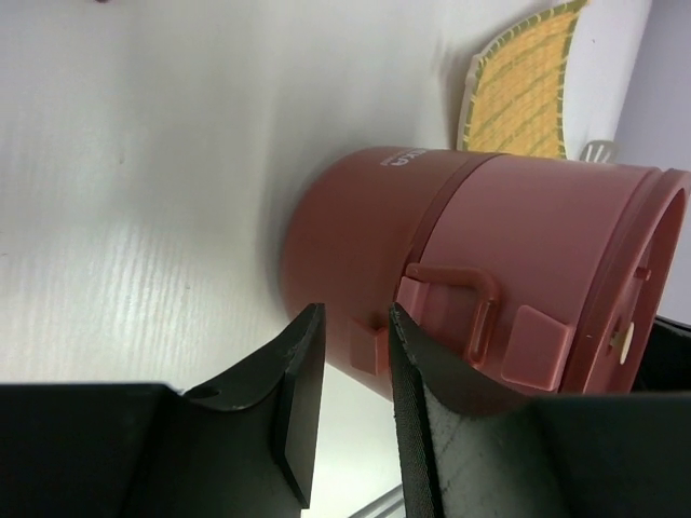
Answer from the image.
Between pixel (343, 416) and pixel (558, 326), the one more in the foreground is pixel (558, 326).
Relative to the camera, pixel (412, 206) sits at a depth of 19 centimetres.
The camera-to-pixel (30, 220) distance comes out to 15 centimetres.
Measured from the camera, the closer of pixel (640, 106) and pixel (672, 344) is pixel (672, 344).
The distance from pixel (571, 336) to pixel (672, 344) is 16 centimetres.
